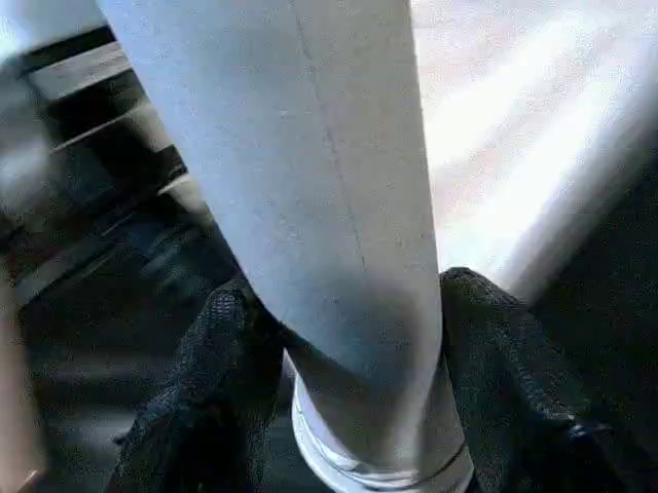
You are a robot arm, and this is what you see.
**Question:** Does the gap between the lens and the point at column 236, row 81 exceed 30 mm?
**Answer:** Yes

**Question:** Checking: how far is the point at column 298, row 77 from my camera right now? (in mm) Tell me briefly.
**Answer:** It's 57 mm away.

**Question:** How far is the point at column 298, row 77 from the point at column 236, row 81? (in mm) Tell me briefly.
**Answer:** About 9 mm.

